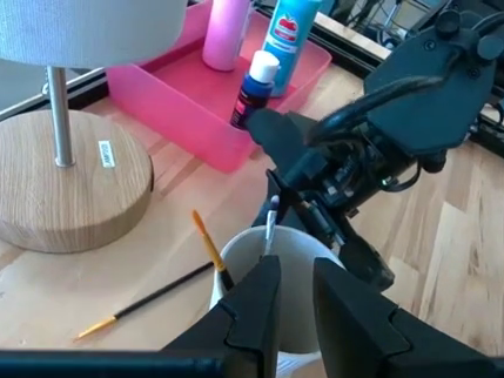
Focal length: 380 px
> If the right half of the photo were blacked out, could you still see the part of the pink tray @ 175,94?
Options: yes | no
yes
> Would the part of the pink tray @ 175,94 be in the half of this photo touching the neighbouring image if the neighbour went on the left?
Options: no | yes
yes
